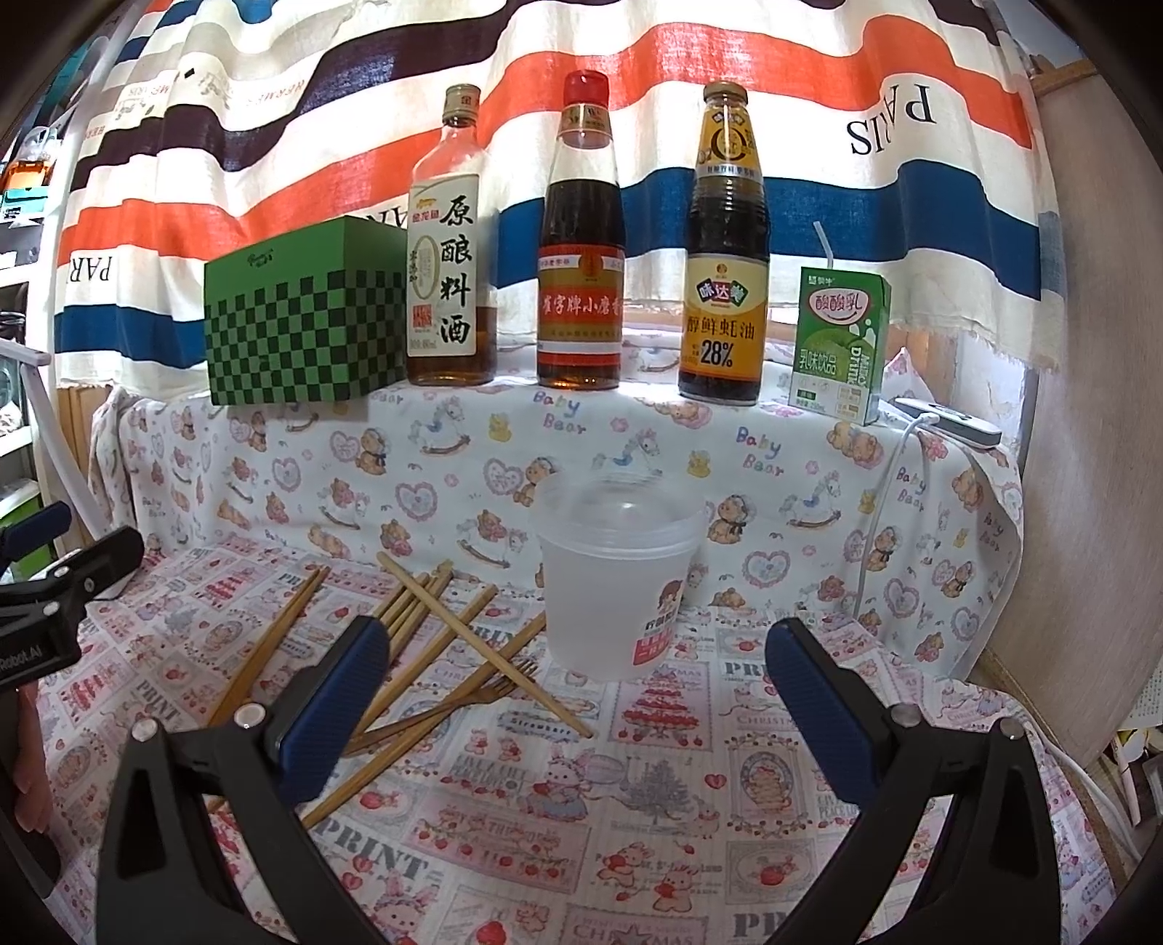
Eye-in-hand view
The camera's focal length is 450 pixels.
Using the camera axes x right, y down, z forward, what are the x, y, z coordinates of the translucent plastic cup in centimeters? (1.9, 2.1, 20.2)
